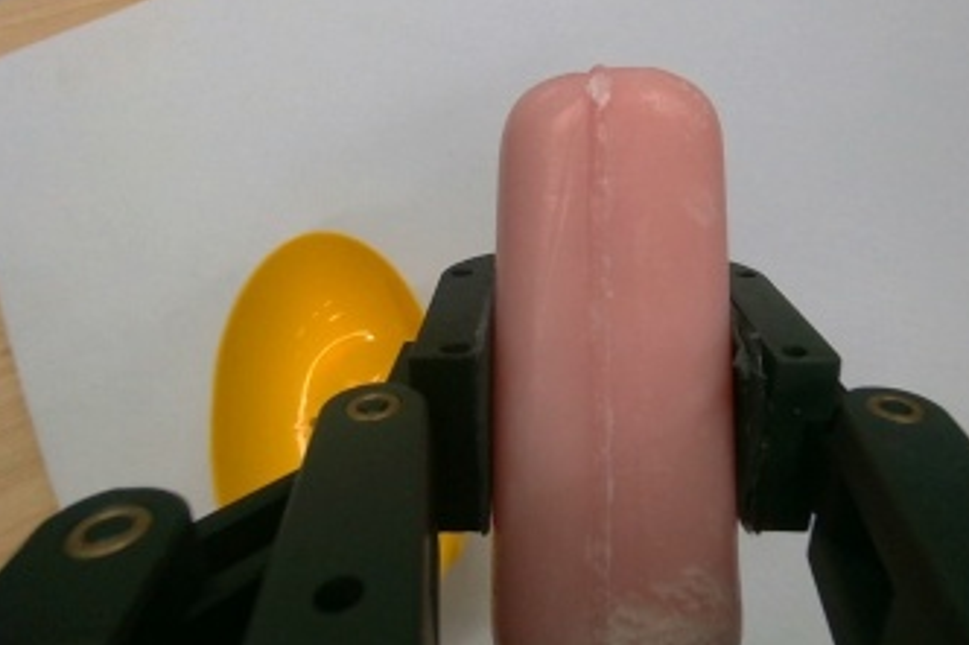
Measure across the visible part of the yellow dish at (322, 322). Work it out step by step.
Real size ≈ 7.3 cm
Edge pixels: (211, 432), (382, 261)
Size in pixels = √((382 − 211)² + (432 − 261)²) = 242 px
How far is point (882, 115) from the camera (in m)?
0.294
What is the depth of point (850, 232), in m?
0.274
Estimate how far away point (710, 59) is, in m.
0.302
